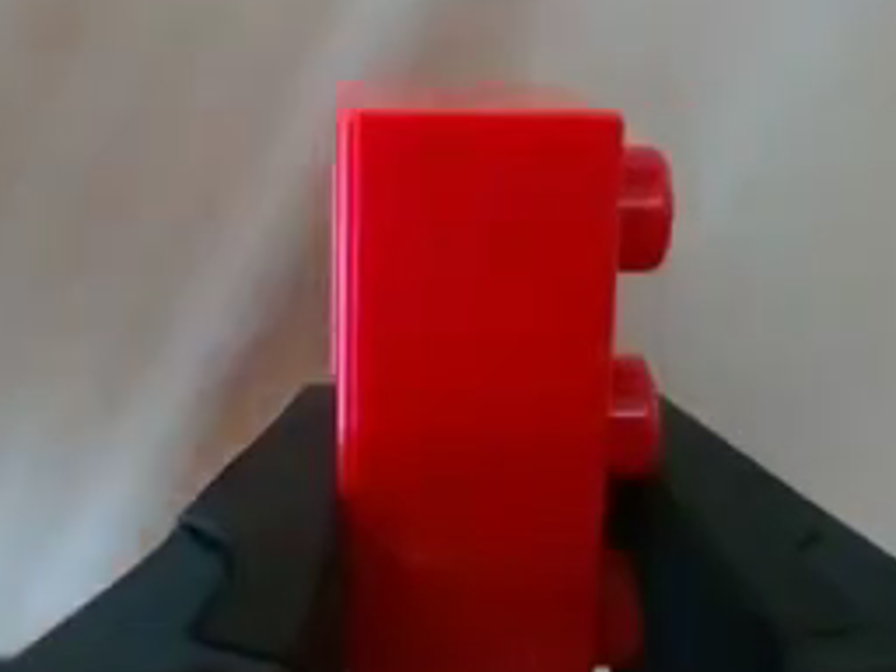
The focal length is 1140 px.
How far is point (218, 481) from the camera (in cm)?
8.2
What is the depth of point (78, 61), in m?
0.12
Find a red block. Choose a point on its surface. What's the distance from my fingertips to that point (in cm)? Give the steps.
Where the fingertips would meet: at (478, 443), depth: about 11.0 cm
Red block: at (467, 306), depth: about 7.9 cm
Ahead = object depth - fingertip depth = 7.9 - 11.0 = -3.1 cm
Right of the fingertips: about -0.4 cm
Down from the fingertips: about -1.5 cm
Straight-line distance = sqrt(ahead^2 + right^2 + down^2) = sqrt((-3.1)^2 + (-0.4)^2 + (-1.5)^2) = 3.5 cm
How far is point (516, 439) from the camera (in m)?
0.08
